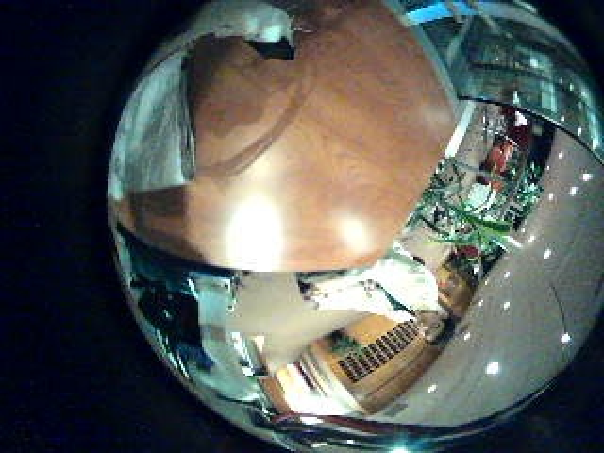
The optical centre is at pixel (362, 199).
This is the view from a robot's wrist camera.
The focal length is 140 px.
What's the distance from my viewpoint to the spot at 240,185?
171 millimeters
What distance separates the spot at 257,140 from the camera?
160 millimeters
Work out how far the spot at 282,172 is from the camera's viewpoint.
201 millimeters
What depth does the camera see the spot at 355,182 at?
290 millimeters
